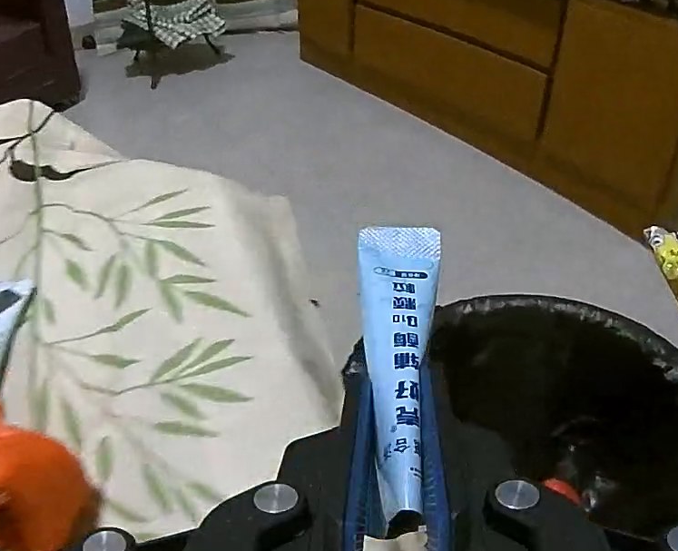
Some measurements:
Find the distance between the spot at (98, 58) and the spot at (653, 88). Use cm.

Looks like 204.3 centimeters.

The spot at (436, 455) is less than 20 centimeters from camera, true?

yes

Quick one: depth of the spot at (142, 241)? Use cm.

23.8 centimeters or so.

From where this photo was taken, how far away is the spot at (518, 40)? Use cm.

Approximately 113.3 centimeters.

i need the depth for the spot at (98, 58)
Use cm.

It's roughly 204.1 centimeters from the lens.

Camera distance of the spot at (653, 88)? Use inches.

Its depth is about 36.3 inches.

